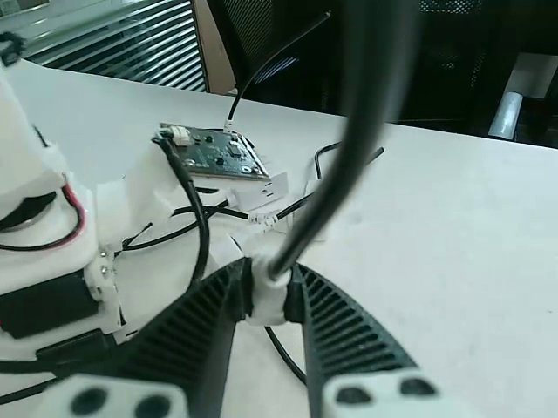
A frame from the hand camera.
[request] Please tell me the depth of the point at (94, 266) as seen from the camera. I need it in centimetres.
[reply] approximately 14.4 centimetres
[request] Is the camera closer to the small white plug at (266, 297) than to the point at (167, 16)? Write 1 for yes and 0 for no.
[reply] 1
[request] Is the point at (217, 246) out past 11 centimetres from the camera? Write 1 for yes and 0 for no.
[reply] 1
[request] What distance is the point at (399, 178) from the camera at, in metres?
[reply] approximately 0.376 metres
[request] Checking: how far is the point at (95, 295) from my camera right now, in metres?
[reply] approximately 0.148 metres
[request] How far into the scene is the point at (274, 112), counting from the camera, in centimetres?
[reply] approximately 48.1 centimetres
